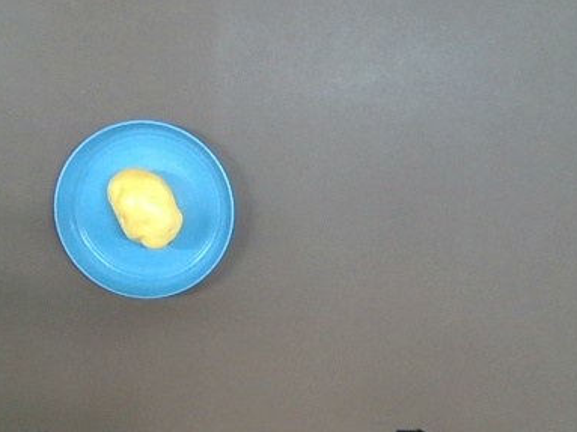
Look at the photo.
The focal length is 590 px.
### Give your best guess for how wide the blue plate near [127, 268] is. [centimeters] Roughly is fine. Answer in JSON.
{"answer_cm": 20}

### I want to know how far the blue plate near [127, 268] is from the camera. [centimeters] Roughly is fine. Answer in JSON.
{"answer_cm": 66}

